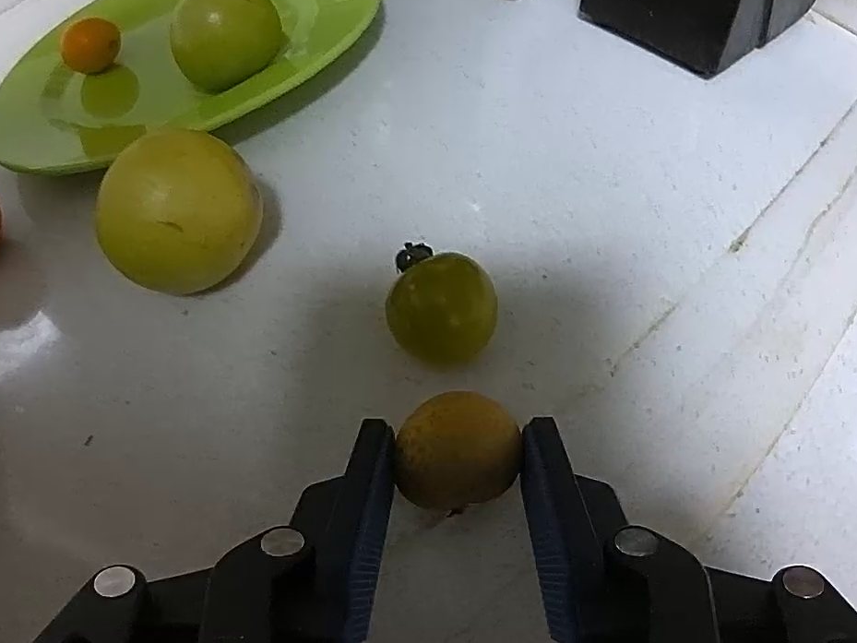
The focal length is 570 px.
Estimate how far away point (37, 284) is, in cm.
16.7
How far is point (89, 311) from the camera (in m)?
0.160
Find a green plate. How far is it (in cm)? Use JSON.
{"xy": [52, 119], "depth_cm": 21.7}
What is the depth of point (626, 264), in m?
0.171
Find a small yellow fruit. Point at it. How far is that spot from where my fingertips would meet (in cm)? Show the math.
Where the fingertips would meet: at (462, 436), depth ~ 12.9 cm
Small yellow fruit: at (457, 452), depth ~ 10.7 cm
Ahead = object depth - fingertip depth = 10.7 - 12.9 = -2.2 cm
Right of the fingertips ~ -0.1 cm
Down from the fingertips ~ -0.3 cm
Distance = sqrt(ahead**2 + right**2 + down**2) = sqrt((-2.2)**2 + (-0.1)**2 + (-0.3)**2) = 2.2 cm
